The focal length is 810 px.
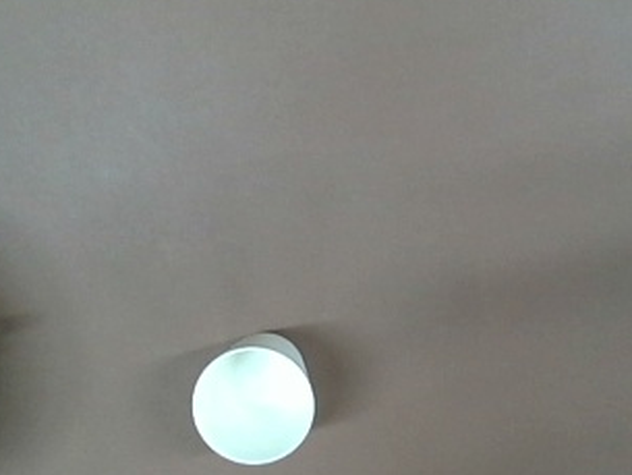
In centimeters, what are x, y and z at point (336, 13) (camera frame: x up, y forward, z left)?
(15.6, 56.3, -1.5)

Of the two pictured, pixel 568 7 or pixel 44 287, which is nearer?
pixel 568 7

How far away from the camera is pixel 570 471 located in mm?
596

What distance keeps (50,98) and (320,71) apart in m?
0.189

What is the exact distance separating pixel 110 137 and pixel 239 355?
185 mm

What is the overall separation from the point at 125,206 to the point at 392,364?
0.224 meters

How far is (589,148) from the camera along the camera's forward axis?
1.864 ft

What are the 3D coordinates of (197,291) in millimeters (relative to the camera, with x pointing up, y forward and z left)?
(-39, 590, 84)

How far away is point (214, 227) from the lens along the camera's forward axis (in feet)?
1.915

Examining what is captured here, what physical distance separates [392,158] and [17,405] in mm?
328

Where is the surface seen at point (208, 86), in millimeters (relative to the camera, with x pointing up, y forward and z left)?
(106, 572, 75)

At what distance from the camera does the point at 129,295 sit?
0.591m

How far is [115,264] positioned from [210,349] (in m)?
0.092

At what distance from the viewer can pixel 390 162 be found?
574 mm

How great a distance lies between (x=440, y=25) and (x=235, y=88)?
0.495 ft

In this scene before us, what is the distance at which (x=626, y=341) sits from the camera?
22.98 inches

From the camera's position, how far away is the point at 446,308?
0.585m

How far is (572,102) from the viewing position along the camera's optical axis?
0.565 metres

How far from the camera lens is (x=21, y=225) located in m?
0.588
